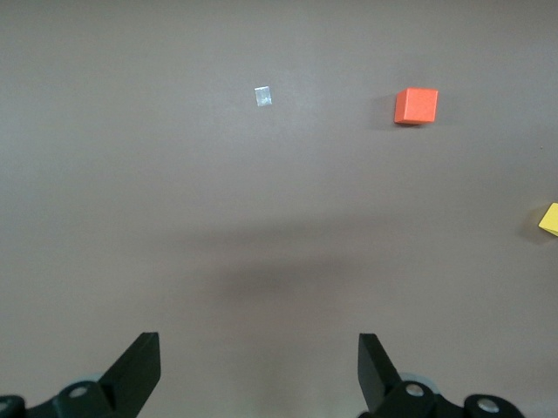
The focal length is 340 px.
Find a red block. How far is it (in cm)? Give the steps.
Position in the image: (415, 104)
Opposite edges: (395, 104), (436, 108)
Apparent span = sqrt((436 - 395)^2 + (108 - 104)^2) = 41 px
Actual span ≈ 6.3 cm
Distance from the camera = focal length * actual span / apparent span = 340 * 6.3 / 41 = 52.2 cm
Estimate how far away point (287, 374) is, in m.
0.661
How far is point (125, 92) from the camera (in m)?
0.559
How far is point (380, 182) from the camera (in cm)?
59.3
